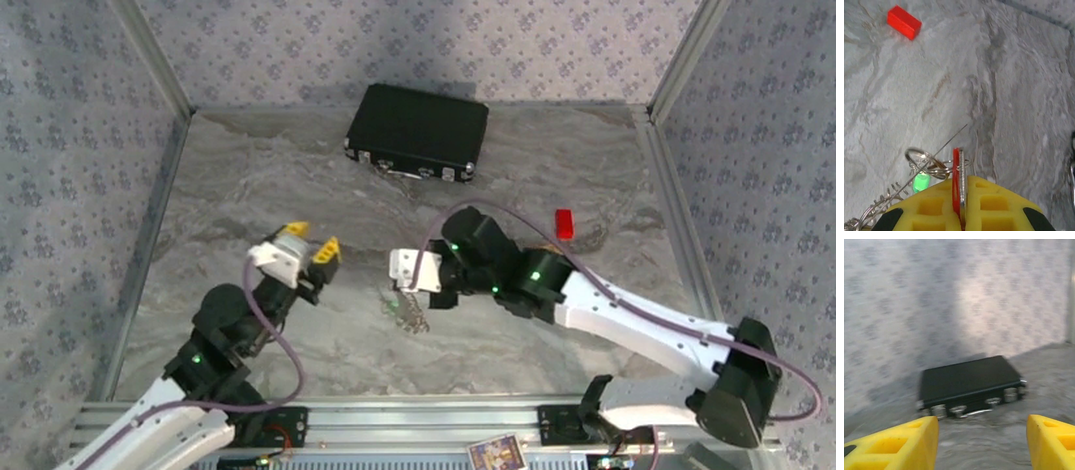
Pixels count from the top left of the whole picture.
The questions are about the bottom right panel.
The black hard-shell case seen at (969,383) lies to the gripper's left.
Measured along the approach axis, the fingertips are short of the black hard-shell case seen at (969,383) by 0.367 m.
